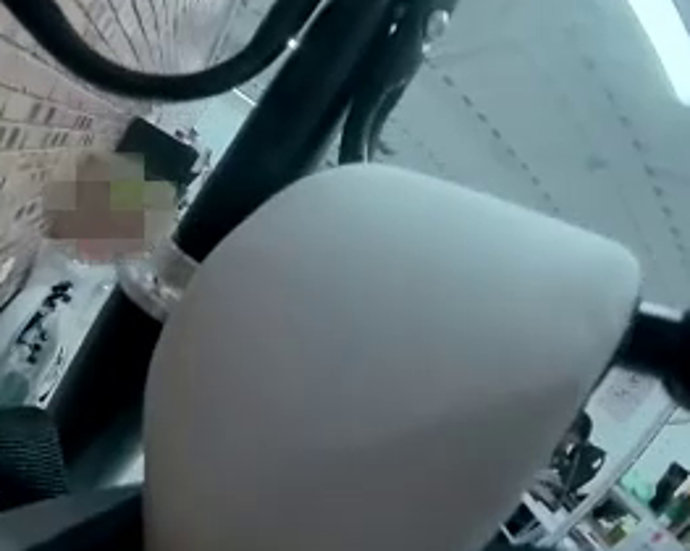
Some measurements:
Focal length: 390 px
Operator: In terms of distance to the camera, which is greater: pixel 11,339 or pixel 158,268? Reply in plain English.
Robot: Between pixel 11,339 and pixel 158,268, the object deeper in the scene is pixel 11,339.
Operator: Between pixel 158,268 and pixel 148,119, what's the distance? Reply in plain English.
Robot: Pixel 158,268 and pixel 148,119 are 86.7 inches apart.
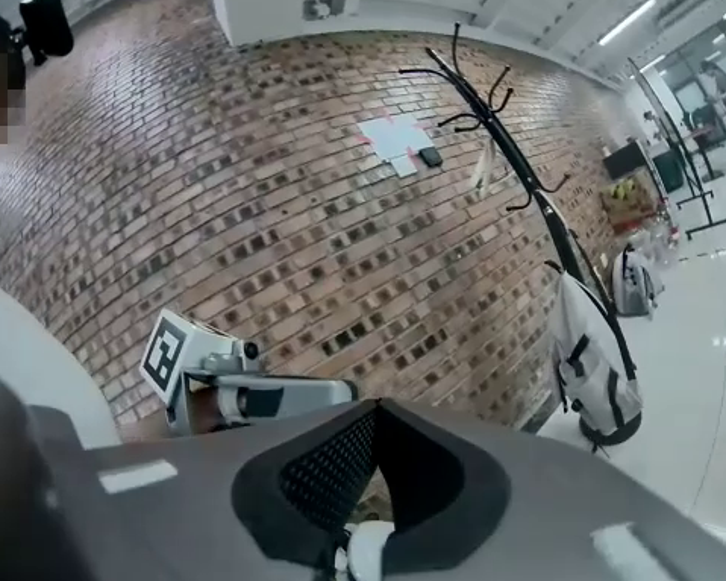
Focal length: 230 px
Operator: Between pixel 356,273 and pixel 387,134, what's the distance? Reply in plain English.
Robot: Pixel 356,273 and pixel 387,134 are 25.3 inches apart.
